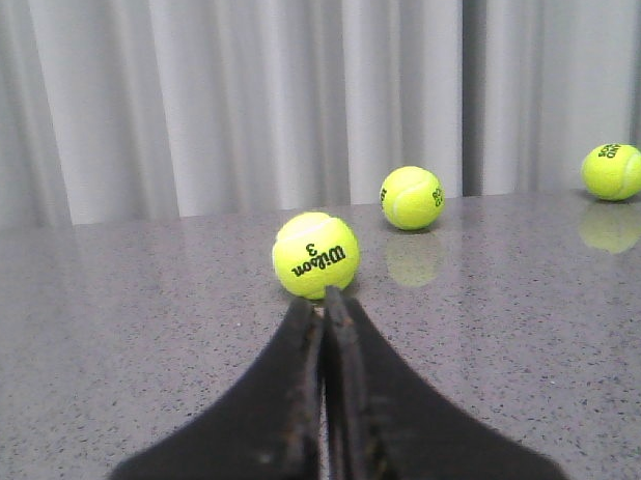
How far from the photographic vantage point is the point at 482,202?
2.079 ft

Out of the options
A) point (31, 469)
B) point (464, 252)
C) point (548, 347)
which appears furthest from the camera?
point (464, 252)

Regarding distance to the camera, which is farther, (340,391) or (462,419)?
(340,391)

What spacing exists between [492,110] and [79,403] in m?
0.558

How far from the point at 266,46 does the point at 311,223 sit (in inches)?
12.57

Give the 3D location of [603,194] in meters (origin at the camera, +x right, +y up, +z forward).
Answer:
(0.323, 0.052, 0.584)

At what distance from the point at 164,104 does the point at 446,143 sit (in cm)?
36.1

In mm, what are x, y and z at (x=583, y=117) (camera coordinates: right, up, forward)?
(337, 157, 650)

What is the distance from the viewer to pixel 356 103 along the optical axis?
2.071 ft

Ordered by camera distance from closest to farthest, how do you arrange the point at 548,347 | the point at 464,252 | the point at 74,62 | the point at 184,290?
the point at 548,347 < the point at 184,290 < the point at 464,252 < the point at 74,62

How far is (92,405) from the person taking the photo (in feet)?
0.978

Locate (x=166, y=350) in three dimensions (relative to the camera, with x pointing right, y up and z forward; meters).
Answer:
(-0.104, -0.075, 0.349)

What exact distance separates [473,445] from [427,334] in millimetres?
285

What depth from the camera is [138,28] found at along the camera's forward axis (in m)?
0.615

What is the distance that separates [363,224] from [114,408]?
358 millimetres

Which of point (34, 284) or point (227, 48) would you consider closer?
point (34, 284)

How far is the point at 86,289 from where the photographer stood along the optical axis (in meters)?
0.465

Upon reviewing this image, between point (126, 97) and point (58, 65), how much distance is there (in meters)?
0.082

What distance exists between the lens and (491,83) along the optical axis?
2.073ft

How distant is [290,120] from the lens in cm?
63.7

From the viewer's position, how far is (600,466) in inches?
8.93

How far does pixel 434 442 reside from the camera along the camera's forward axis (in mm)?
65

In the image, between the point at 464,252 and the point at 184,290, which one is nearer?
the point at 184,290
